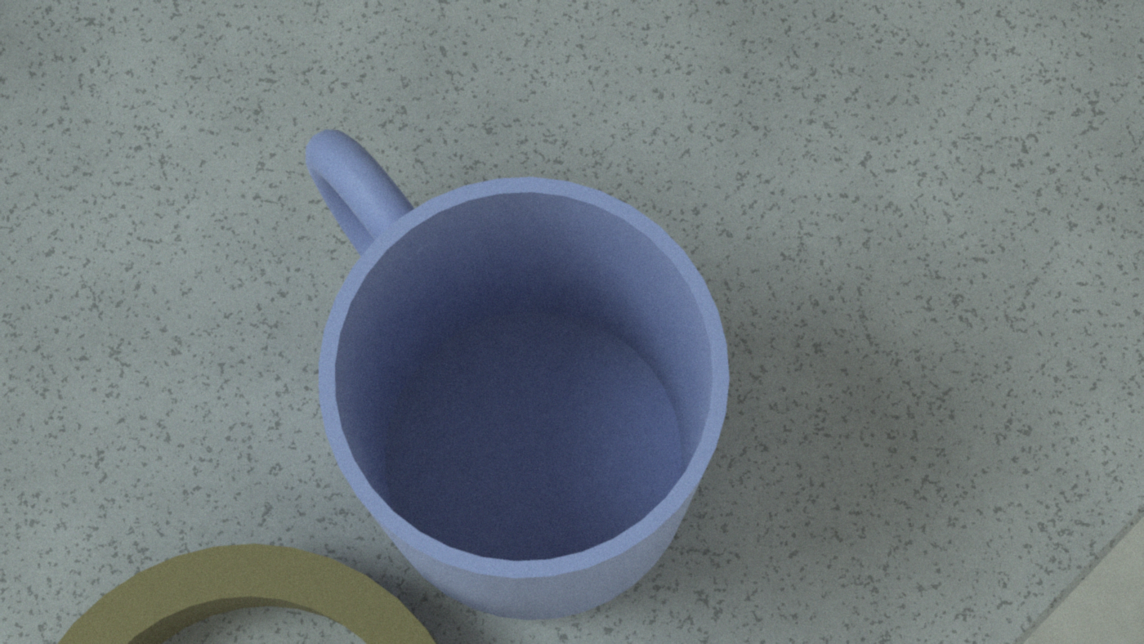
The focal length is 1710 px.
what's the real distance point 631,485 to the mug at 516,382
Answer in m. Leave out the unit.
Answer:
0.036
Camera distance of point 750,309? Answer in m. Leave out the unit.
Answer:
0.410
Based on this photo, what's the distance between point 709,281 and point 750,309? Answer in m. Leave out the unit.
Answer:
0.012
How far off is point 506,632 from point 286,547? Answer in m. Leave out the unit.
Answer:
0.055
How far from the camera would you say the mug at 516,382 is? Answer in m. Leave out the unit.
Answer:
0.401
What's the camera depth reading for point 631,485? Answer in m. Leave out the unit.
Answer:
0.395
